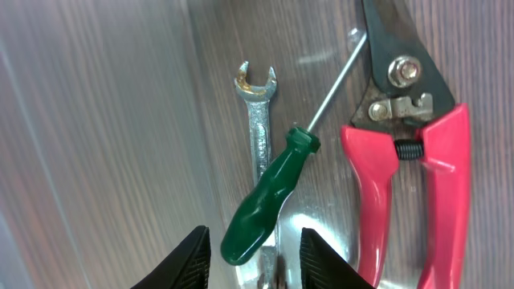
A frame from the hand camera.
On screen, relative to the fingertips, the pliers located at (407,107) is higher.
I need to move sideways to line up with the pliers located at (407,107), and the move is 64 mm to the right.
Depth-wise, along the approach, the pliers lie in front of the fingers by 33 mm.
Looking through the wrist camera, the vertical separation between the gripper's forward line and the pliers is 40 mm up.
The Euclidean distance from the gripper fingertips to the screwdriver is 21 mm.
